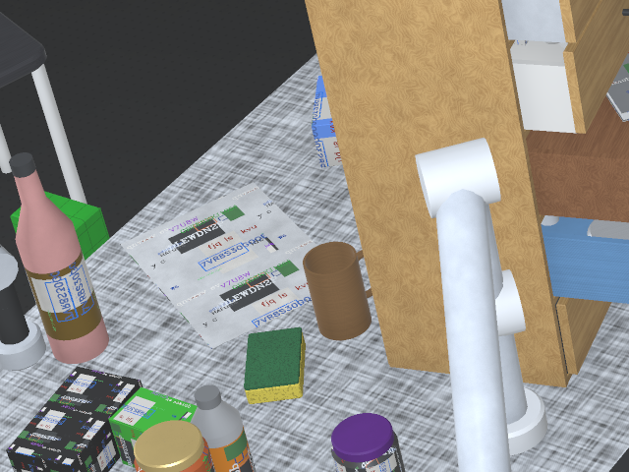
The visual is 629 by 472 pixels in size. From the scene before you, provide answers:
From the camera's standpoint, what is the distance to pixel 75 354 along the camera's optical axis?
3.181 metres

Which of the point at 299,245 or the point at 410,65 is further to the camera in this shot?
the point at 299,245

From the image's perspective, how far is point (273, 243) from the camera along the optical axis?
331.8 cm

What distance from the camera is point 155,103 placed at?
529.9cm

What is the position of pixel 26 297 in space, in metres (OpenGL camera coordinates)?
(-0.566, -0.121, -4.821)

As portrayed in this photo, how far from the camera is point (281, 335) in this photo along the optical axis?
3.105m

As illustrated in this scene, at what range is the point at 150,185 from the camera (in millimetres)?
5050

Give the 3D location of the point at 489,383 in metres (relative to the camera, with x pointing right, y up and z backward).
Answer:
(0.187, -0.158, -2.616)

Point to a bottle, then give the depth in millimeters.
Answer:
[222,431], 2858 millimeters

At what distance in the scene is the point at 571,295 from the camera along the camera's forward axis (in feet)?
9.478

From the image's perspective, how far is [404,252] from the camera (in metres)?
2.929

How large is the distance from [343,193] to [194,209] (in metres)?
0.212

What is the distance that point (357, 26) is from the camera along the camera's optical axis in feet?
8.992

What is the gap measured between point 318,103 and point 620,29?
72.3 cm

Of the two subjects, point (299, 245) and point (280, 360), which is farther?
point (299, 245)

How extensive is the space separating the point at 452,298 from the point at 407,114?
25.5 cm

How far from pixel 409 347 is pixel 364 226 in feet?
0.614

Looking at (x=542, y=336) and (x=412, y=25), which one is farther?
(x=542, y=336)
